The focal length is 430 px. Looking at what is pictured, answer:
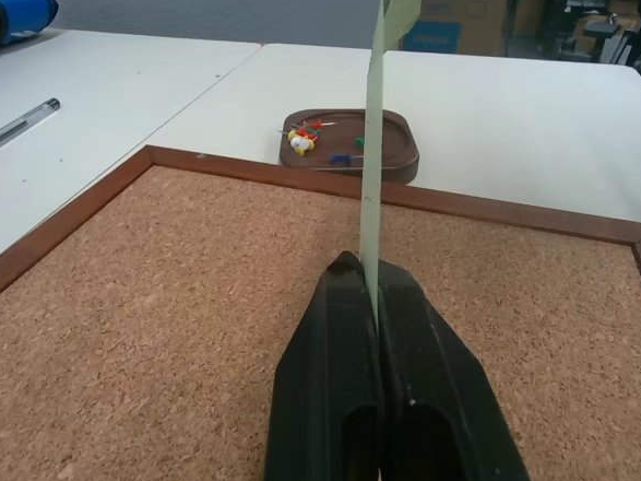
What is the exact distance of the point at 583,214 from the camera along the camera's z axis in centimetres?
21.3

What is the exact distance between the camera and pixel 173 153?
0.881 feet

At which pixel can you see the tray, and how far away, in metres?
(396, 161), 0.262 metres

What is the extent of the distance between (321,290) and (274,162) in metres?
0.219

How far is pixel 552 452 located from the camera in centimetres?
12.7

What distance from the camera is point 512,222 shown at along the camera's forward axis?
0.696 feet

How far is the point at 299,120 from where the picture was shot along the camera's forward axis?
1.024ft

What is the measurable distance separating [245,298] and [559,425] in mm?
119

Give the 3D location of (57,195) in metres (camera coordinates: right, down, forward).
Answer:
(-0.160, -0.028, 0.262)

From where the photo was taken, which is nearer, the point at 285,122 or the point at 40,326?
the point at 40,326

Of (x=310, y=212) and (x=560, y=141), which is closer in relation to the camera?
(x=310, y=212)

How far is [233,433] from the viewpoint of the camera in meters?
0.134

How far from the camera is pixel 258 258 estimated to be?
0.196 m

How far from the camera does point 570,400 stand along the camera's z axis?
0.458 feet

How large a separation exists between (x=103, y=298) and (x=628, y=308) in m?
0.214

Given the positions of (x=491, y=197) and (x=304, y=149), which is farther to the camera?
(x=304, y=149)

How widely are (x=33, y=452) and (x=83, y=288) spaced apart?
0.070m

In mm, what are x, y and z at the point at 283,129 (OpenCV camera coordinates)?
(-26, -78, 302)

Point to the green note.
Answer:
[377,133]
